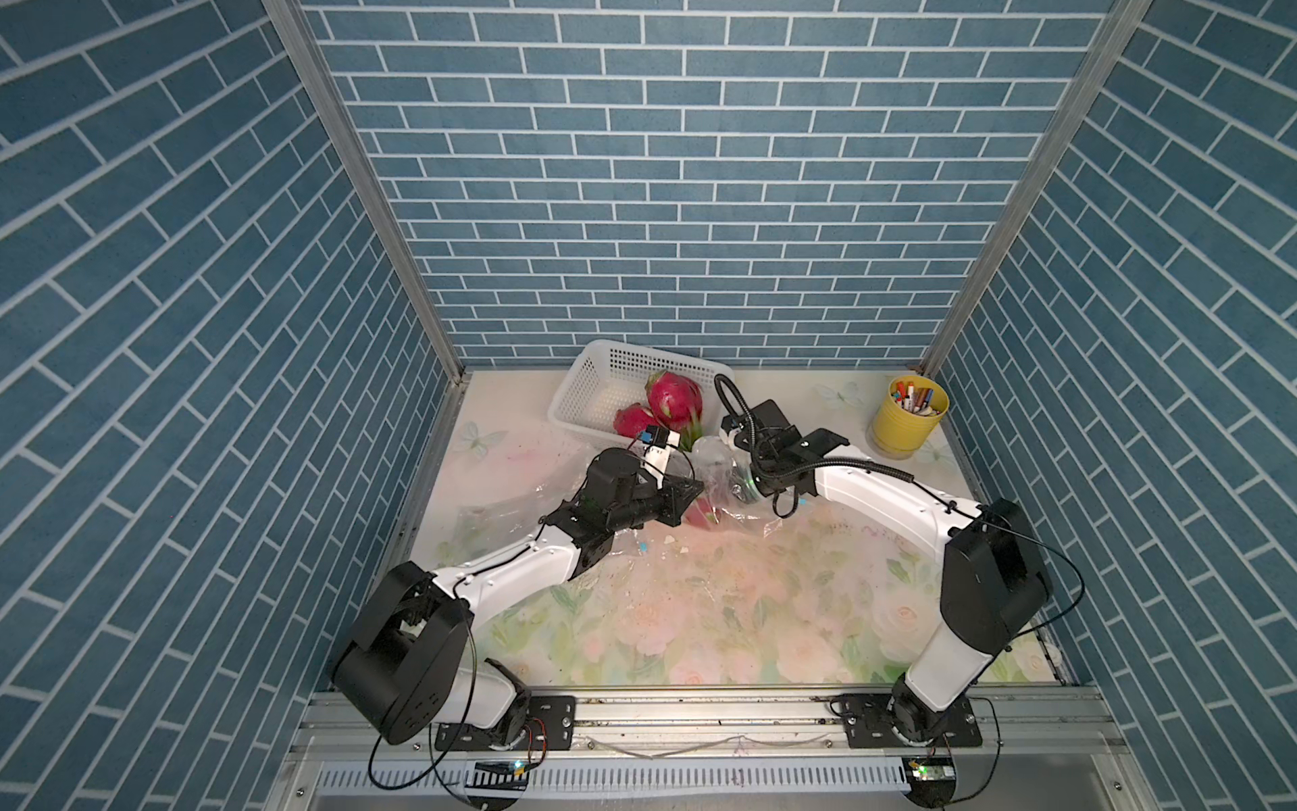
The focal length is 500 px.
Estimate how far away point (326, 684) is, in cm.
81.6
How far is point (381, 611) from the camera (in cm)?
44.7
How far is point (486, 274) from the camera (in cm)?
106.4
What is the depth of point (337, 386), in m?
0.83
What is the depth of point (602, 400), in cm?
116.2
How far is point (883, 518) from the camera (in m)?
0.56
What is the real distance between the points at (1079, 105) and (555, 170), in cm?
87.2
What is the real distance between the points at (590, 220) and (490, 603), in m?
0.74
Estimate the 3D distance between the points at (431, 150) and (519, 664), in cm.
88.9
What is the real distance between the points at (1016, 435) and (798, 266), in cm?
54.1
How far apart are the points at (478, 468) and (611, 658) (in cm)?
48.8
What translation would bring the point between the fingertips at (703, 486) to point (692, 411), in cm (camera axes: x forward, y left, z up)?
17.3, 1.3, 12.5
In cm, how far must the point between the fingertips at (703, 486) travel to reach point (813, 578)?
28.3
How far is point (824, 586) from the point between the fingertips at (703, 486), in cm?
30.1
